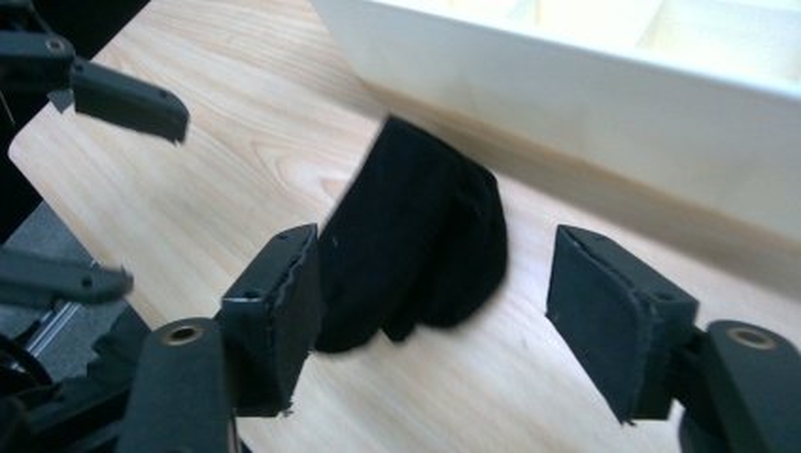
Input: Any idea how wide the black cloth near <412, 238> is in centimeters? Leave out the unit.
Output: 8.5
